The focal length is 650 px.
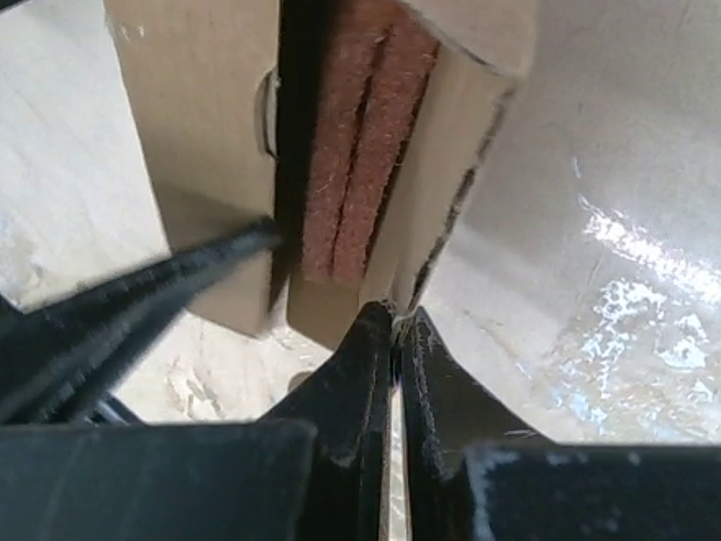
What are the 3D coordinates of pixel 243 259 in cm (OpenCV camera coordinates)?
(-2.9, -0.3, 16.2)

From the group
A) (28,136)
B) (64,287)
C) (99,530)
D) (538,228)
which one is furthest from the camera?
(64,287)

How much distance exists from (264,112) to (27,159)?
426 mm

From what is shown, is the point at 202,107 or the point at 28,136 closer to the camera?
the point at 202,107

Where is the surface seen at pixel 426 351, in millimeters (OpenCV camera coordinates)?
(11, 14, 109)

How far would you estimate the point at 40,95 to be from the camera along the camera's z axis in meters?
0.448

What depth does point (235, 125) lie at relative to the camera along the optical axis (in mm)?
130

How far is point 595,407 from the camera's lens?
0.285 meters

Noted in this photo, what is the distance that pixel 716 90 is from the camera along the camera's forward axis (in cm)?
21.9

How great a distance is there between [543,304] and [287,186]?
0.164 m

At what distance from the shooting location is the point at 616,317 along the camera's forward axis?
26.7 cm

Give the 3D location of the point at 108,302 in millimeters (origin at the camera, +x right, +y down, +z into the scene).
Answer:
(-54, 7, 143)

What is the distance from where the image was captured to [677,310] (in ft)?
0.826

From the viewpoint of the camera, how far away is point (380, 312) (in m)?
0.134

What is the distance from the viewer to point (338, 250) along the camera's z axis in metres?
0.170

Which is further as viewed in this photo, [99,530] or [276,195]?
[276,195]

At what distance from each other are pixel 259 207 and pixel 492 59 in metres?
0.093

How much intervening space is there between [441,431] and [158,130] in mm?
95

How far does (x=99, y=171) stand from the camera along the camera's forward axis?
0.436 m

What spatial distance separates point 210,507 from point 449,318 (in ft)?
0.941

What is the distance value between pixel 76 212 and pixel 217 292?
31.1cm

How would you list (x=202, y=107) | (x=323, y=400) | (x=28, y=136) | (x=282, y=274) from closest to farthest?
1. (x=323, y=400)
2. (x=202, y=107)
3. (x=282, y=274)
4. (x=28, y=136)

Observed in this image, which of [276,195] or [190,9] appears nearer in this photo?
[190,9]
